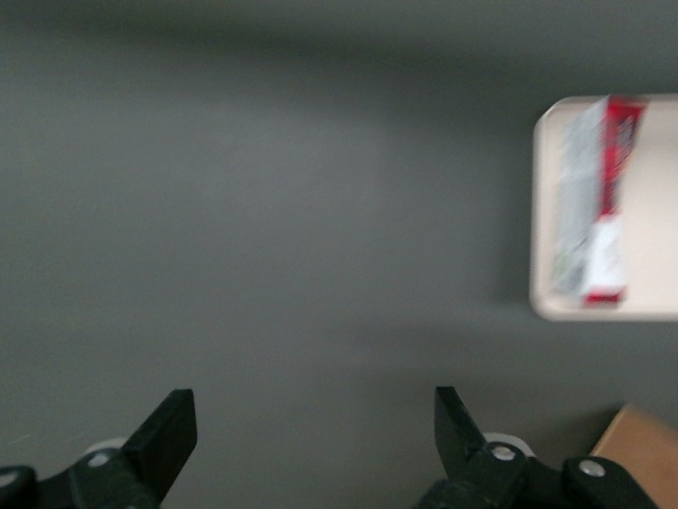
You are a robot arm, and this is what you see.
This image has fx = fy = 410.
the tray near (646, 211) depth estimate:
0.515 m.
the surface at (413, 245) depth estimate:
0.532 m.
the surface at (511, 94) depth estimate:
0.512 m.
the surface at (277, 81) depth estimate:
0.524 m.
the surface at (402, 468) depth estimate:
0.553 m.
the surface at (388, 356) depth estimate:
0.543 m.
